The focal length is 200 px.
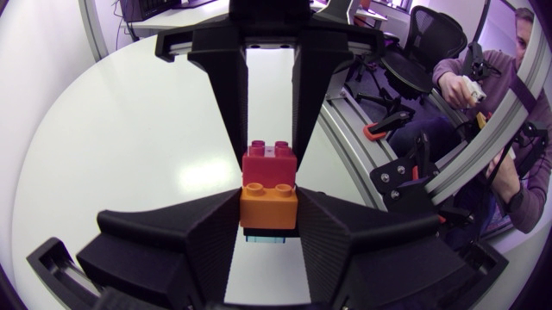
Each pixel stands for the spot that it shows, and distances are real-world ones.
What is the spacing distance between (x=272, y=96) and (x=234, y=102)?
299 millimetres

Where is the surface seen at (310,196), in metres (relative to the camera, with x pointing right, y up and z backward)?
(0.020, -0.026, -0.084)

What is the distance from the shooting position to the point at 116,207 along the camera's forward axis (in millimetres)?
225

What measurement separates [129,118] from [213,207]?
1.292 ft

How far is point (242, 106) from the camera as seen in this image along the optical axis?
113 millimetres

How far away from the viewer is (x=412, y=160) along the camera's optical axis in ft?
0.82

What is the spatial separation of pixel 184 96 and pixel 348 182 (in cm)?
35.8

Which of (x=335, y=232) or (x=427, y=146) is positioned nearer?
(x=335, y=232)

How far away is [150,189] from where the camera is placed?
0.25 m

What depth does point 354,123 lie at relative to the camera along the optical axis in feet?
1.01

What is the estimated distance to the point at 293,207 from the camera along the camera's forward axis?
103mm

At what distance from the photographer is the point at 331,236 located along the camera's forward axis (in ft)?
0.17

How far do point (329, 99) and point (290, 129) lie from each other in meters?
0.09

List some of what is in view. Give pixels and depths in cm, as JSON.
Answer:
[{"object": "orange brick", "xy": [268, 204], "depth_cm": 10.3}, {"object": "red brick", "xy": [269, 162], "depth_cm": 11.4}]

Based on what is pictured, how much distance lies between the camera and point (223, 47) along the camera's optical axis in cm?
9.9

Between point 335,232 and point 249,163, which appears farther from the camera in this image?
point 249,163

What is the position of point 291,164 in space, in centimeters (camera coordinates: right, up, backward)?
(1.5, -1.5, -11.5)

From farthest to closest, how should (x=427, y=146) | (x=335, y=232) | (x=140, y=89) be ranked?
(x=140, y=89) → (x=427, y=146) → (x=335, y=232)
